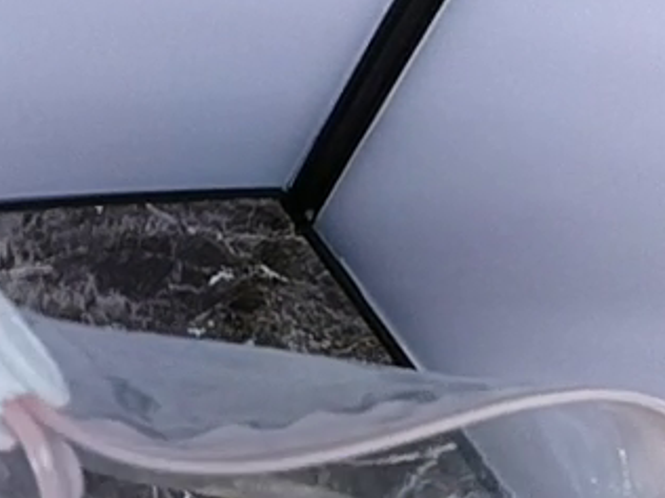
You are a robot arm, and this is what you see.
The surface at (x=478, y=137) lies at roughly 0.620 meters from the camera.
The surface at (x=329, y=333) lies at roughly 0.589 meters from the camera.
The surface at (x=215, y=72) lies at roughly 0.594 meters from the camera.
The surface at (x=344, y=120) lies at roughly 0.702 meters from the camera.
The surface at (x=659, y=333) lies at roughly 0.505 meters from the camera.
